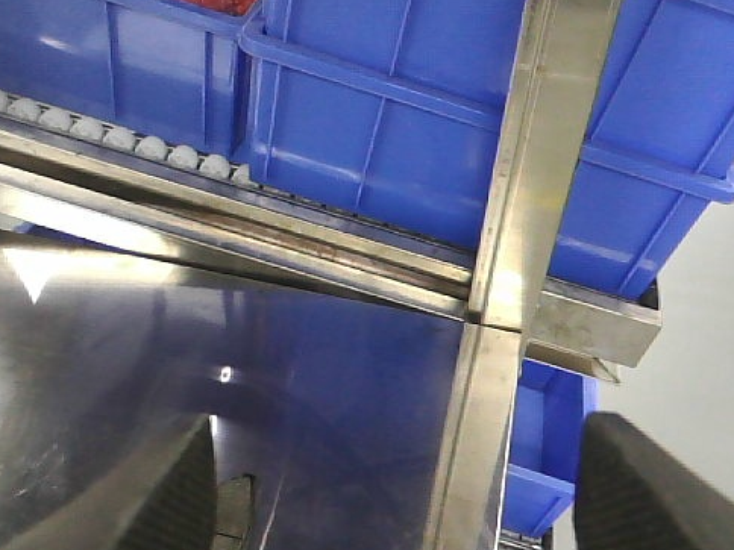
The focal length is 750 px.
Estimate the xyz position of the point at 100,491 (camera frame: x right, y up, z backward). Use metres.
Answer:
(-0.032, -0.026, -0.091)

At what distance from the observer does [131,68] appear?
795mm

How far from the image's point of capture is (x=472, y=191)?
2.445 feet

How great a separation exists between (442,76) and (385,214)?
0.171 metres

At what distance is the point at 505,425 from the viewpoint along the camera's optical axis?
627mm

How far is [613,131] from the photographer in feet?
2.213

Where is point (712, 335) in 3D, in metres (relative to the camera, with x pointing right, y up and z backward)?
(0.818, -0.144, -1.752)

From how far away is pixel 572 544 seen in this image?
1.320 m

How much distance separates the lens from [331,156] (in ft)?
2.496

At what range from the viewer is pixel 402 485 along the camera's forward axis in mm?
585

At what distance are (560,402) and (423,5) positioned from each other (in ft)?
2.869

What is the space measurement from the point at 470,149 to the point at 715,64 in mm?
219

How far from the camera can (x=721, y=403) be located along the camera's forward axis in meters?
1.608

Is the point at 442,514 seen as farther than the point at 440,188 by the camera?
No

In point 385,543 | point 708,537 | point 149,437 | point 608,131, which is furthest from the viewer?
point 608,131

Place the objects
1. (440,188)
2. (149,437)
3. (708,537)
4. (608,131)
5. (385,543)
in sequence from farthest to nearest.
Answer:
(440,188)
(608,131)
(149,437)
(385,543)
(708,537)

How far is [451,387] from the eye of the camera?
0.663 m

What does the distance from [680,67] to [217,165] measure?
483 mm

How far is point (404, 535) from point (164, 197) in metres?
0.430

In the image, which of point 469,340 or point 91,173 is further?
point 91,173

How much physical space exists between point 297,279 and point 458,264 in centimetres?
16.4

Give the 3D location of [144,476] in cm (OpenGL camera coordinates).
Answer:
(-2.8, -2.5, -9.5)
